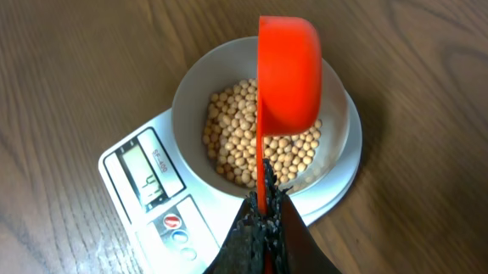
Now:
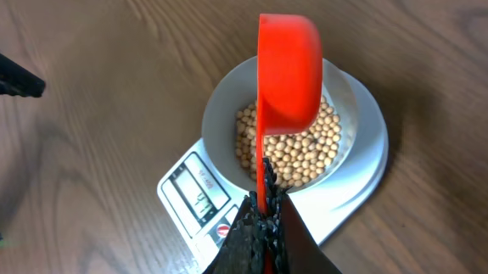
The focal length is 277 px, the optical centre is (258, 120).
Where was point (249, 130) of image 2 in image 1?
[222, 117]
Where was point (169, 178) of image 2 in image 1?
[115, 152]
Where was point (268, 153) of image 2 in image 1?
[240, 147]
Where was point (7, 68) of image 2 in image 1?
moved
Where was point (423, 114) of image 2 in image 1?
[395, 134]
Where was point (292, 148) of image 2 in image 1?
[267, 146]
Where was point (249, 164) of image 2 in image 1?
[216, 155]
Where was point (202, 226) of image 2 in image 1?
[146, 212]
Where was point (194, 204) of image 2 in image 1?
[142, 186]
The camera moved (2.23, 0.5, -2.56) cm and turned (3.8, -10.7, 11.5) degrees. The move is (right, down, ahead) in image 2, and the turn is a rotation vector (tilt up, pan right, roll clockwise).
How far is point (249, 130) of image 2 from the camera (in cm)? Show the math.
Match in image 1: (222, 117)
Lens distortion: small
With the camera's turn undone = (222, 117) rotated by (-3.8, 10.7, -11.5) degrees = (276, 137)
Parallax in x = 276 - 249 = 27 px
Pixels from centre = 276 - 258 = 18 px
Depth = (focal length * move right - pixels from centre * move ahead) / parallax = (277 * 2.23 - 18 * (-2.56)) / 27 = (617.71 - (-46.08)) / 27 = 663.79 / 27 = 24.6 cm
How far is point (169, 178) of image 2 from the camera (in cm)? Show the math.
Match in image 1: (115, 152)
Lens distortion: small
With the camera's turn undone = (115, 152) rotated by (-3.8, 10.7, -11.5) degrees = (184, 189)
Parallax in x = 184 - 169 = 15 px
Pixels from centre = 184 - 258 = -74 px
Depth = (focal length * move right - pixels from centre * move ahead) / parallax = (277 * 2.23 - (-74) * (-2.56)) / 15 = (617.71 - 189.44) / 15 = 428.27 / 15 = 28.6 cm
